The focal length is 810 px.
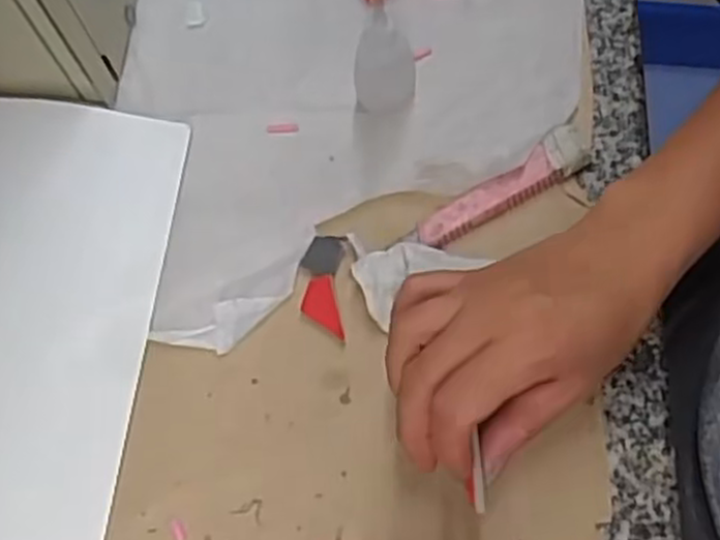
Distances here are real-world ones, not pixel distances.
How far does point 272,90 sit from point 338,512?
0.24 meters

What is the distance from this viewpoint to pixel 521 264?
0.35m

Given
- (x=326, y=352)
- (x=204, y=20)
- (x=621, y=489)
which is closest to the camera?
(x=621, y=489)

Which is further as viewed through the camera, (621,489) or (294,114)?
(294,114)

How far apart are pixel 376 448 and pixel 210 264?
12.9cm

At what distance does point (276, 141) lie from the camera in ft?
1.52

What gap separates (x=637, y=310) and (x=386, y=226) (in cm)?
14.5

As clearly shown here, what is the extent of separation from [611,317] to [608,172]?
0.13 meters

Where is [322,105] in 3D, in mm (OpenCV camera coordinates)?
(-21, -95, 468)

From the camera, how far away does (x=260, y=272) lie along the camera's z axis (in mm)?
425

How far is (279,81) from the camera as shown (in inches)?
18.81

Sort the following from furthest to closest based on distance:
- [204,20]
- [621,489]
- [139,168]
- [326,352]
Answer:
[204,20], [139,168], [326,352], [621,489]

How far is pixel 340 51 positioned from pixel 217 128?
3.33 inches

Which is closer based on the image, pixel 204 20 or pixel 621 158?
pixel 621 158

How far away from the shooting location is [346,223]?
16.92 inches

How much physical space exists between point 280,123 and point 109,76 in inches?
3.85

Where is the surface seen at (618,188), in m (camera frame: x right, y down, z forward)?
(0.122, -0.039, 0.369)

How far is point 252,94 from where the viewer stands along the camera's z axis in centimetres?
47.6

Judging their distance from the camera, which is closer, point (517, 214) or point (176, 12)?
point (517, 214)

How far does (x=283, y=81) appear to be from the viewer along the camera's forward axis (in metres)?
0.48

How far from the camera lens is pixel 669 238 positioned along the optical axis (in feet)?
1.13

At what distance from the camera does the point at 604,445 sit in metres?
0.38

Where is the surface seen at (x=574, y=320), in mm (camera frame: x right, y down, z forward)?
(89, 21, 326)
